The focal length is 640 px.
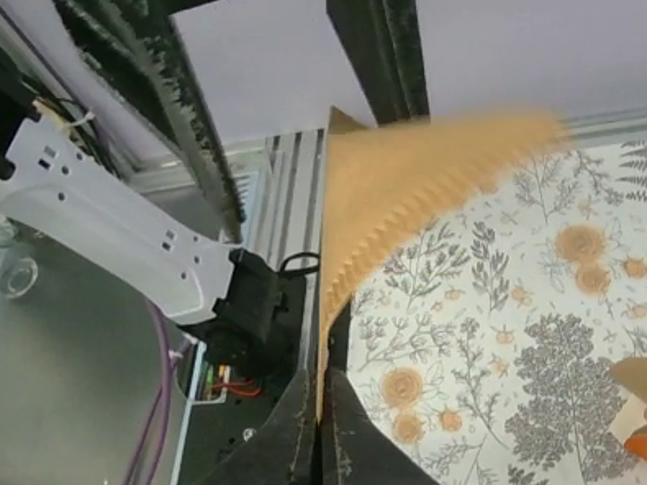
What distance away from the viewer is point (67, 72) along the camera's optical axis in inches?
30.50

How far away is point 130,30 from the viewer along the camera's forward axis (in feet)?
0.439

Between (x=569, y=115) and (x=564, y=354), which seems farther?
(x=569, y=115)

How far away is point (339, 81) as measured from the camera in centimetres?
75.7

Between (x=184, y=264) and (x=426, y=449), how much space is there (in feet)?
0.864

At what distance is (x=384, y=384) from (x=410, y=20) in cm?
49.0

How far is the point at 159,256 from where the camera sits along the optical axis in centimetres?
48.3

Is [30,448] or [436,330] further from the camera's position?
[30,448]

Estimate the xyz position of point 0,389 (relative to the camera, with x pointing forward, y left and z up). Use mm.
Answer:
(747, 384, -174)

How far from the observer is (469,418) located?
554 mm

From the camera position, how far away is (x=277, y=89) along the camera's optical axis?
2.548 ft

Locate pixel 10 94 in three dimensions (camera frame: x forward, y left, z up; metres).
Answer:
(0.406, 0.194, 0.091)

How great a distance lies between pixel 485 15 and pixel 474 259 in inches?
9.64

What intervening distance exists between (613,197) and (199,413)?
46.7 cm

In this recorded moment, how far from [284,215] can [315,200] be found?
1.58 inches

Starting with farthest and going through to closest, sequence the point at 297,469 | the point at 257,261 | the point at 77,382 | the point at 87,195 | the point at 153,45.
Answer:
the point at 77,382 → the point at 257,261 → the point at 87,195 → the point at 153,45 → the point at 297,469

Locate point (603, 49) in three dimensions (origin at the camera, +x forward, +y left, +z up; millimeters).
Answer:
(682, -291, 199)

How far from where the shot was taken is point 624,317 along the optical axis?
22.15 inches

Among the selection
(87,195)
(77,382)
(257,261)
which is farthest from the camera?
(77,382)

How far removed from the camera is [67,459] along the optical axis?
0.660 m

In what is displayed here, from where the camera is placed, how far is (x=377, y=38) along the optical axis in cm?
14.7

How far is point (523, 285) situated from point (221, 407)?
1.048 ft

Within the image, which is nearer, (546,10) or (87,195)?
(87,195)
